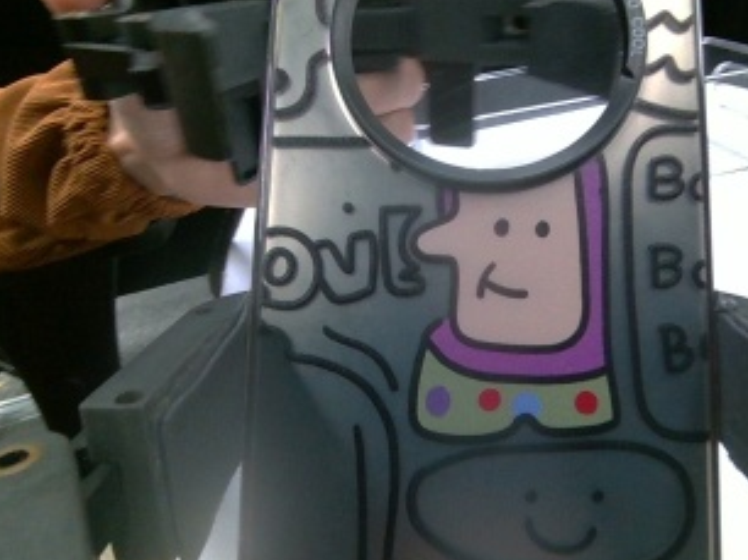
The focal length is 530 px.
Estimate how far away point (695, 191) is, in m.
0.080
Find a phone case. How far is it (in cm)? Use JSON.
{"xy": [482, 426], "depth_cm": 7.8}
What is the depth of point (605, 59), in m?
0.145
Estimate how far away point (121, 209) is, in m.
0.235
